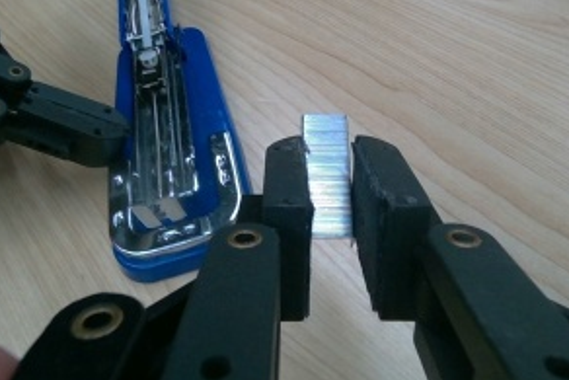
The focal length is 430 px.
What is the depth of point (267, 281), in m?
0.06
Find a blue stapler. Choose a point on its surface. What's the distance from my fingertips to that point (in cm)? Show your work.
Where the fingertips would meet: pixel (328, 176), depth: about 11.2 cm
Blue stapler: pixel (180, 186), depth: about 15.8 cm
Forward = object depth - fingertip depth = 15.8 - 11.2 = 4.6 cm
Right of the fingertips: about -5.2 cm
Down from the fingertips: about 0.6 cm
Straight-line distance = sqrt(forward^2 + right^2 + down^2) = sqrt(4.6^2 + (-5.2)^2 + 0.6^2) = 7.0 cm
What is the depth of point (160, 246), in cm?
15.6
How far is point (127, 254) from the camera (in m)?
0.16
